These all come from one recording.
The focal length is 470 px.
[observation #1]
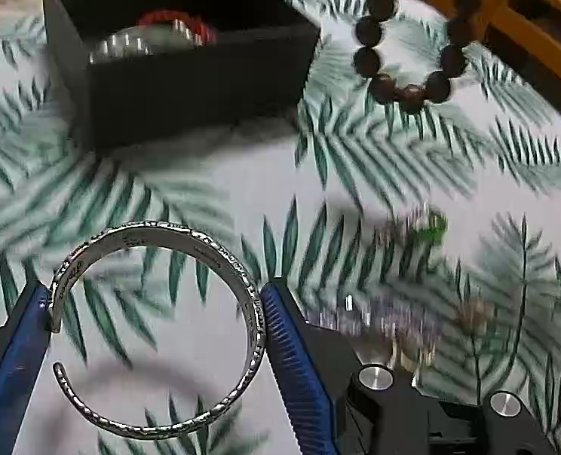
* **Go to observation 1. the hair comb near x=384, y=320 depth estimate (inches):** 7.9
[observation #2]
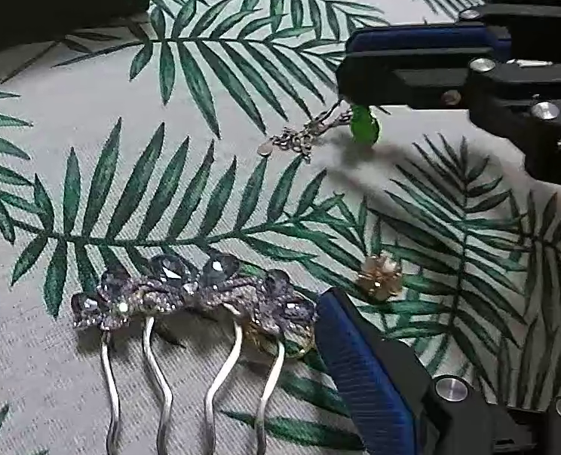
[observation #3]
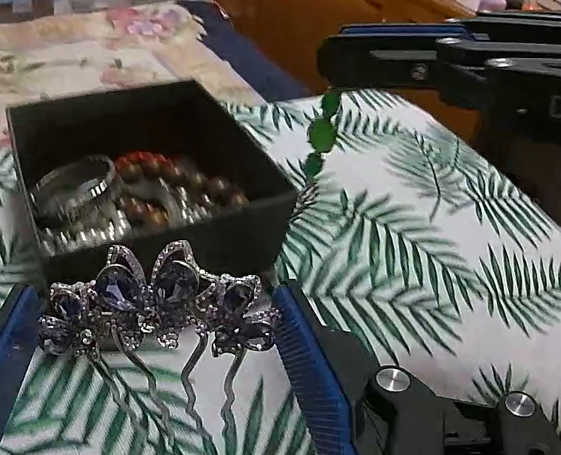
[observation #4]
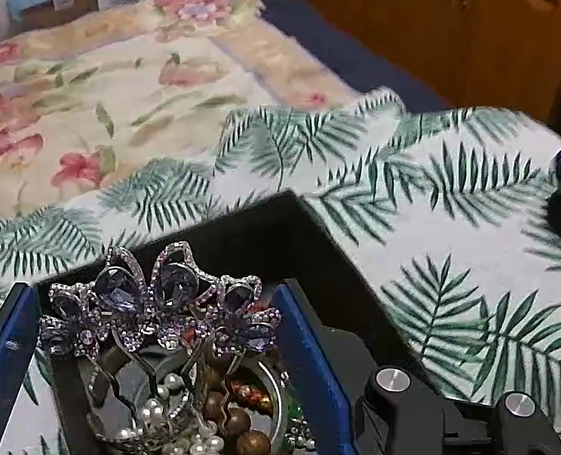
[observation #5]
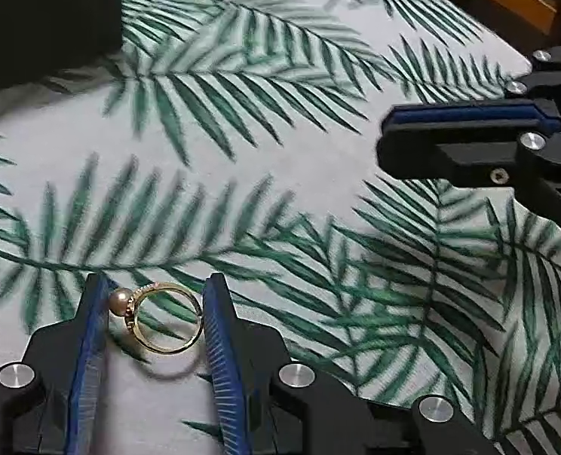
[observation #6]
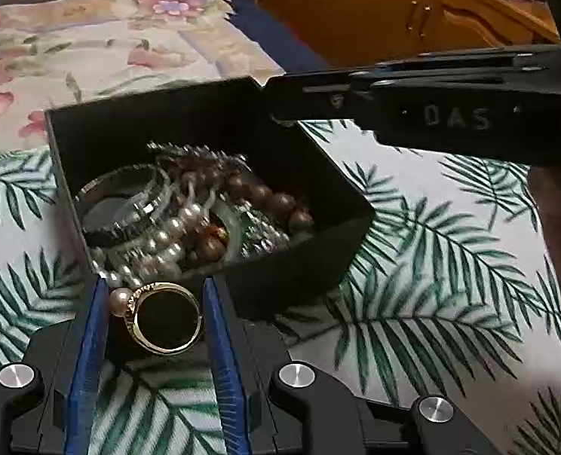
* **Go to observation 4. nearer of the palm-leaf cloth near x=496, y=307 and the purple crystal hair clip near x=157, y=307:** purple crystal hair clip
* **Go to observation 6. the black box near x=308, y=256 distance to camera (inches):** 8.1
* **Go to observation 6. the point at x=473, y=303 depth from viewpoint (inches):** 10.5
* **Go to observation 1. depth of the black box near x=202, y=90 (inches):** 8.7
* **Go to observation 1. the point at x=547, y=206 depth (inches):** 11.2
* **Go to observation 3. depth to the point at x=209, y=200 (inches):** 10.9
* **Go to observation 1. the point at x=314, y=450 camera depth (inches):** 3.0
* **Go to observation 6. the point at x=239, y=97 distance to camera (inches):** 11.0
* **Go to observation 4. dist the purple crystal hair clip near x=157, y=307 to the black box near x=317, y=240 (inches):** 4.3
